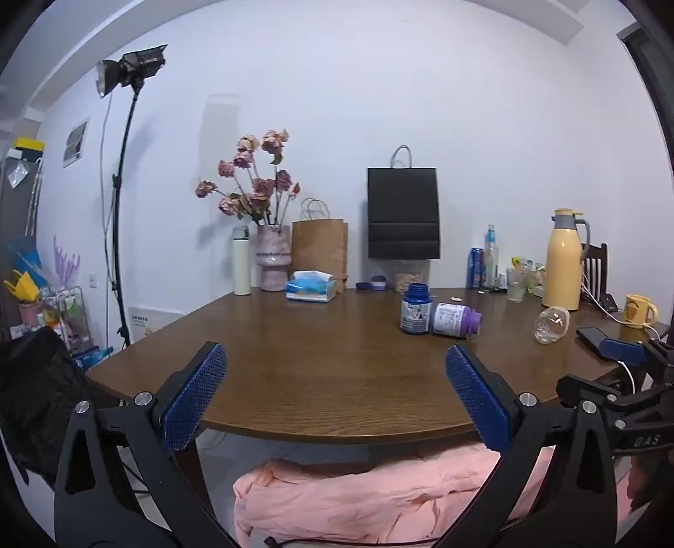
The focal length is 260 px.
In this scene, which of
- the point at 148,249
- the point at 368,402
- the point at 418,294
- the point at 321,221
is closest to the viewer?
the point at 368,402

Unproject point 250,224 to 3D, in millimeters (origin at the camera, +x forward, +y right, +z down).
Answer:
(948, -326, -172)

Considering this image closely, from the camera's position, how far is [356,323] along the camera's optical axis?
588 millimetres

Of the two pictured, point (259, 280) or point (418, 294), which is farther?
point (259, 280)

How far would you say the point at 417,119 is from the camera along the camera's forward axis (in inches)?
36.24

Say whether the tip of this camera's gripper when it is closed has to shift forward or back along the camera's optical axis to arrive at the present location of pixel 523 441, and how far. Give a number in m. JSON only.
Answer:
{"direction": "back", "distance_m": 0.086}

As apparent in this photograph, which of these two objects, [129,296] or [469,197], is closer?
[469,197]

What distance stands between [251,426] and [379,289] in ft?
2.569

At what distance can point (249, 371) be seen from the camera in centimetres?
35.0

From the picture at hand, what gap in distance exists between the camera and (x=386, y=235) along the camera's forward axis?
2.856 ft

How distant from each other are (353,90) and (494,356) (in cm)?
108.2

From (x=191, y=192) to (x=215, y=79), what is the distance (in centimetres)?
60.5

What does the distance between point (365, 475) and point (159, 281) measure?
48.78 inches

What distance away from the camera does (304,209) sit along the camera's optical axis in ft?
3.245

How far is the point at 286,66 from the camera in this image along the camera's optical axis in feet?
2.987

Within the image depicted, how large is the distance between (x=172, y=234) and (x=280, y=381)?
103.0 cm

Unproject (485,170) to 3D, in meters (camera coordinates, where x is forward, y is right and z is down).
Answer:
(0.929, 0.650, -0.430)

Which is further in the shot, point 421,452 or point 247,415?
point 421,452

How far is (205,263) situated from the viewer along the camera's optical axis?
103.8 centimetres

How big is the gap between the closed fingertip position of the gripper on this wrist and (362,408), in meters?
0.191

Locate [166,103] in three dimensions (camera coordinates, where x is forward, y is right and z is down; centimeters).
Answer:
(94.8, -90.2, -88.6)

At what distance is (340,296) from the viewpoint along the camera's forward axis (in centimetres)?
86.7

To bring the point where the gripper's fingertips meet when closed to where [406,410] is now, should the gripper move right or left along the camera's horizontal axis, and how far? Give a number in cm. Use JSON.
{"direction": "right", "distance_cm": 8.2}

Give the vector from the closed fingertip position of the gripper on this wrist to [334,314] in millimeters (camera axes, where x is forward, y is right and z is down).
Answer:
(524, -2, 81)

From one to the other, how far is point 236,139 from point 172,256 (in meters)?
0.610

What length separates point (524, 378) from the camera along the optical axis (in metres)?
0.281

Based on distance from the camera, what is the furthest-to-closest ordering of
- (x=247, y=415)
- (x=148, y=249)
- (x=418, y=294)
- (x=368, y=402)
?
1. (x=148, y=249)
2. (x=418, y=294)
3. (x=368, y=402)
4. (x=247, y=415)
